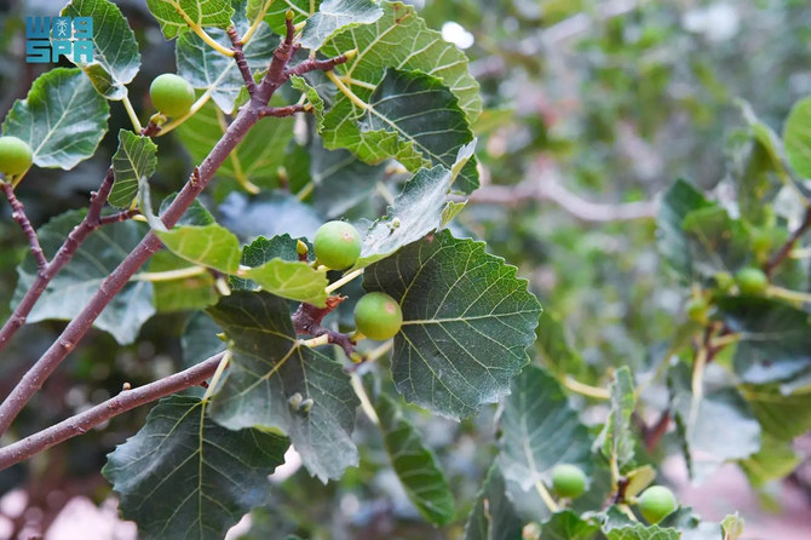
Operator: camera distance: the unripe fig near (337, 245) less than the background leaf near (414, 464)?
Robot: yes
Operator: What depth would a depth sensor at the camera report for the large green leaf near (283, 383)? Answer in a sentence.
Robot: The camera is separated from the large green leaf near (283, 383) by 36.7 centimeters.
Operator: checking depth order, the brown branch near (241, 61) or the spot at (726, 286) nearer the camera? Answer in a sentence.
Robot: In the depth comparison of the brown branch near (241, 61) and the spot at (726, 286), the closer one is the brown branch near (241, 61).
